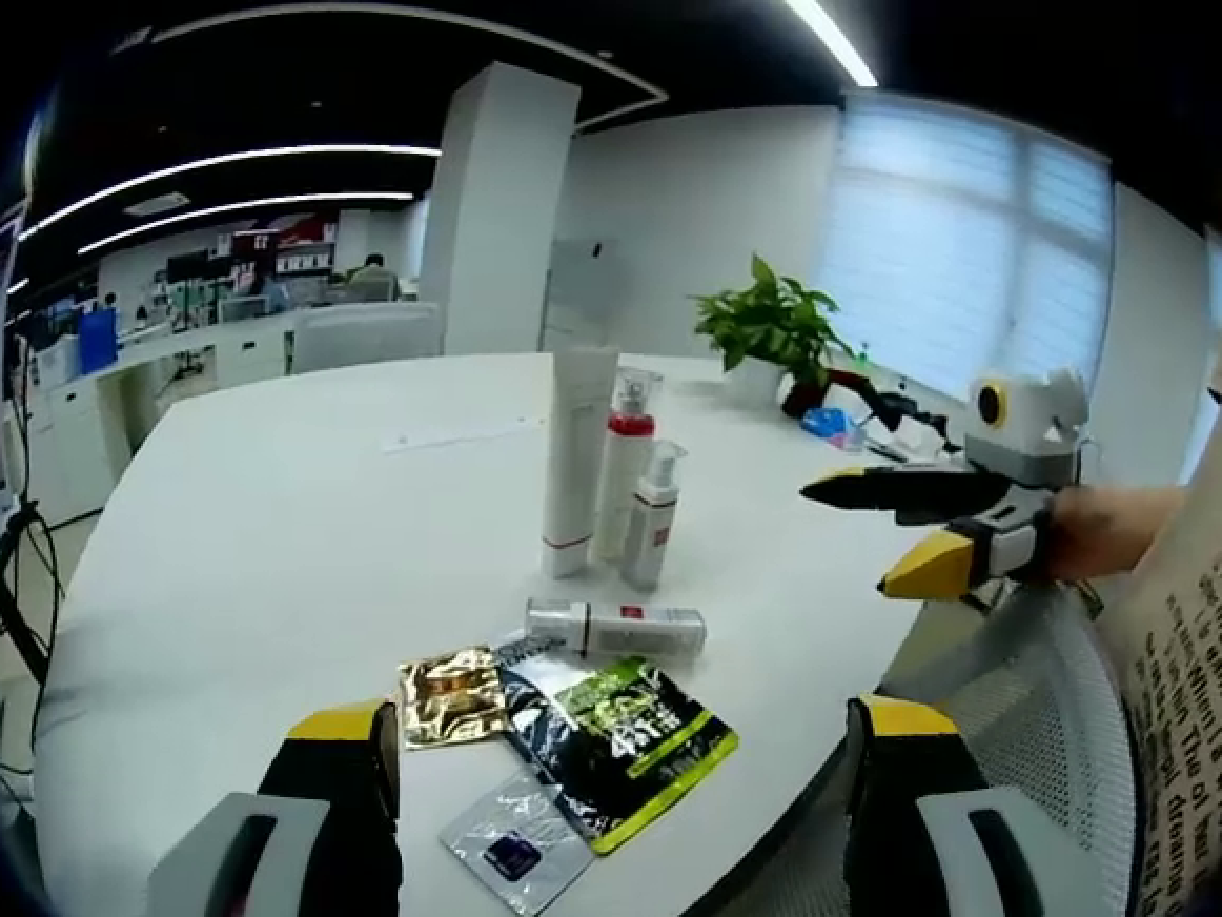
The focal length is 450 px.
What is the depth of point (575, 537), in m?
0.352
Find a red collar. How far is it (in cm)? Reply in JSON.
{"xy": [629, 425], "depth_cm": 34.3}
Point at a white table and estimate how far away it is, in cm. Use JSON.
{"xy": [293, 526], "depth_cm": 35.7}
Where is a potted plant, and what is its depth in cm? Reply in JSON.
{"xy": [777, 327], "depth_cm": 89.8}
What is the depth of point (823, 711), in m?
0.268
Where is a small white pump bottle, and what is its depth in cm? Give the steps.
Pixel: (653, 520)
Edge pixels: (636, 590), (667, 439)
Apparent size = √((667 - 636)² + (590 - 439)²) = 154 px
Actual size ≈ 12.4 cm
Depth = focal length × actual size / apparent size = 450 × 12.4 / 154 = 36.2 cm
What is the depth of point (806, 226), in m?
1.875
